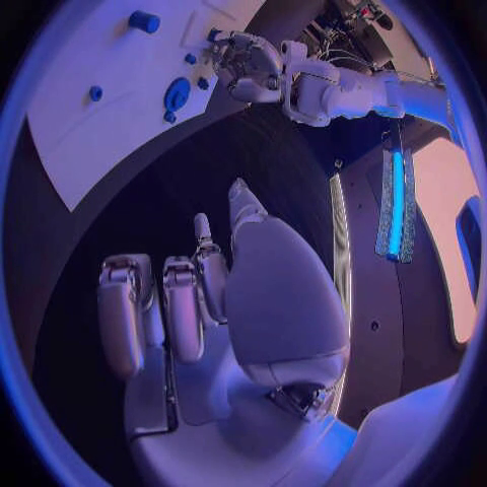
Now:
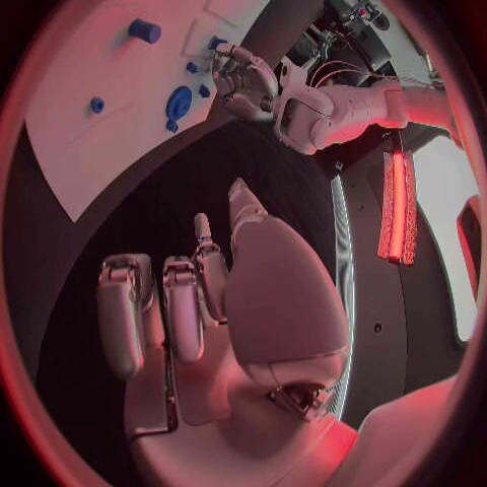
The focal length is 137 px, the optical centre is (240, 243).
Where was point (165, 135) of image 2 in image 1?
[163, 126]
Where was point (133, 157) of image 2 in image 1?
[131, 147]
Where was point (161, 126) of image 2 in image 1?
[159, 116]
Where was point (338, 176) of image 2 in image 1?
[337, 174]
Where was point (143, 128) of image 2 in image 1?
[141, 117]
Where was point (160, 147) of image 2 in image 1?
[159, 138]
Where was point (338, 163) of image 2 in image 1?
[337, 162]
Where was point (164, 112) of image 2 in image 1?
[162, 102]
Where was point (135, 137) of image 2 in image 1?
[133, 126]
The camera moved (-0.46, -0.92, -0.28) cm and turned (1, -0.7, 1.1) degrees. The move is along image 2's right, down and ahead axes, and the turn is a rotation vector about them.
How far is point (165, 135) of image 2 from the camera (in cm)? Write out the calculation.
Match in image 1: (163, 126)
Lens distortion: too large to triangulate
Estimated depth: about 24.6 cm
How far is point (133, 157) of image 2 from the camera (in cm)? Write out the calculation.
Match in image 1: (131, 147)
Lens distortion: too large to triangulate
Estimated depth: about 19.8 cm
